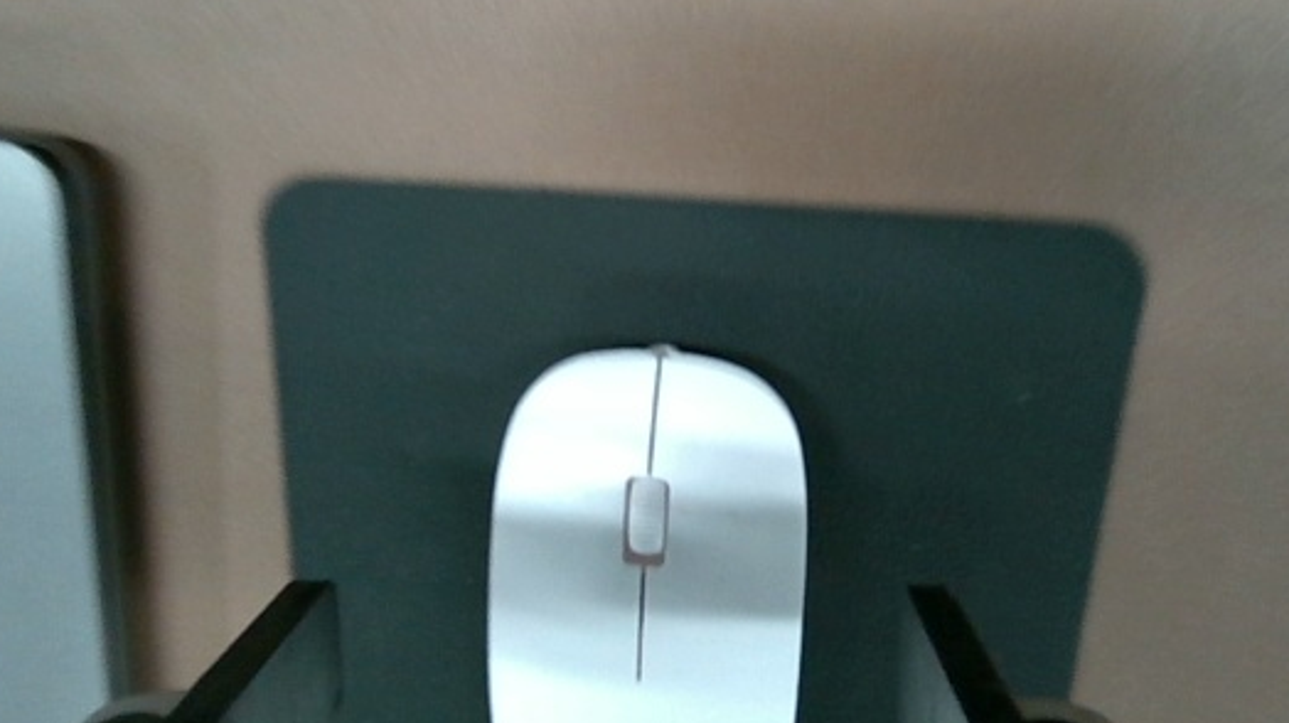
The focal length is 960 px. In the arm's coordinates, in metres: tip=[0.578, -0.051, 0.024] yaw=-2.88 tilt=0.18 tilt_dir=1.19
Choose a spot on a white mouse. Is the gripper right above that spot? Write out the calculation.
White mouse: pixel (650, 601)
Going straight down, the gripper lands at: (627, 610)
Offset right in the picture ≈ 0.005 m
Offset up in the picture ≈ 0.002 m
Picture right, in the arm's axes = (cos(yaw), sin(yaw)) = (cos(-2.88), sin(-2.88)) = (-0.966, -0.259)
Picture up, in the arm's axes = (-sin(yaw), cos(yaw)) = (0.259, -0.966)
Move = offset right × picture right + offset up × picture up = 0.005 × (-0.966, -0.259) + 0.002 × (0.259, -0.966) = (-0.004, -0.003) m
Target = tip + move = (0.578, -0.051) + (-0.004, -0.003) = (0.574, -0.054) m
Length of the move = √((-0.004)² + (-0.003)²) = 0.005 m
Lined up (within 0.02 m)? 0.005 < 0.02, so yes
